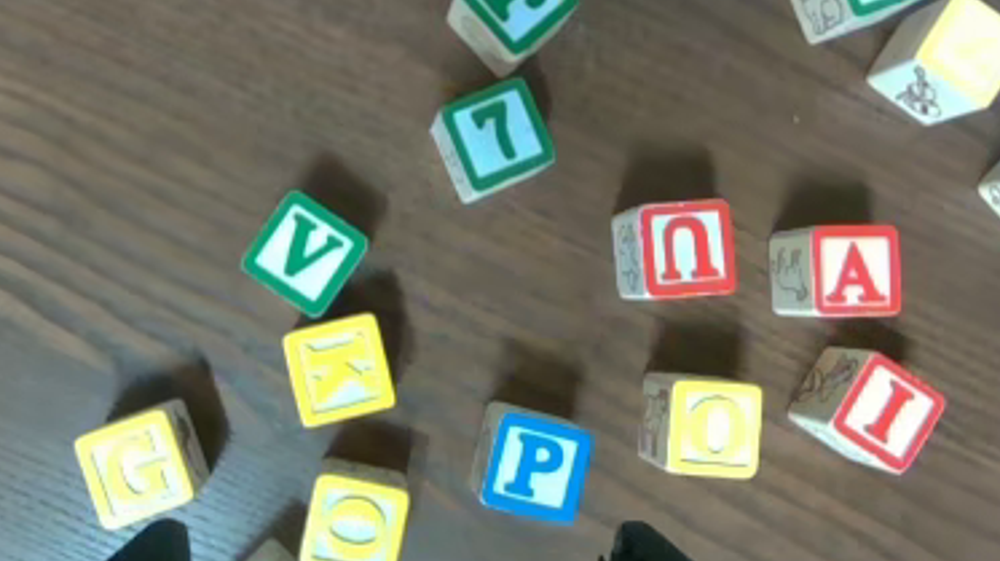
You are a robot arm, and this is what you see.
How wide must the gripper open to fit around the yellow cube at x=336, y=352?
0.030 m

